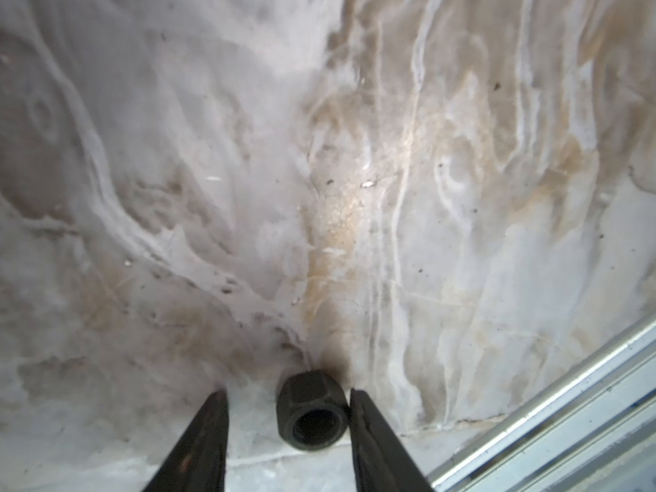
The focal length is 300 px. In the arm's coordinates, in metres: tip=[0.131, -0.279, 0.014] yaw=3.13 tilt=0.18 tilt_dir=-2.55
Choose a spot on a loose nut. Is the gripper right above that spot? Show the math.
Loose nut: at (311, 414)
Spot straight below the gripper: (288, 415)
Error right in the image ≈ 0.008 m
Error up in the image ≈ -0.001 m
Image right, in the arm's axes = (cos(yaw), sin(yaw)) = (cos(3.13), sin(3.13)) = (-1.000, 0.012)
Image up, in the arm's axes = (-sin(yaw), cos(yaw)) = (-0.012, -1.000)
Move = error right × image right + error up × image up = 0.008 × (-1.000, 0.012) + (-0.001) × (-0.012, -1.000) = (-0.008, 0.001) m
Goal = tip + move = (0.131, -0.279) + (-0.008, 0.001) = (0.123, -0.278) m
Distance to move = √((-0.008)² + 0.001²) = 0.008 m
Lined up (within 0.02 m)? 0.008 < 0.02, so yes
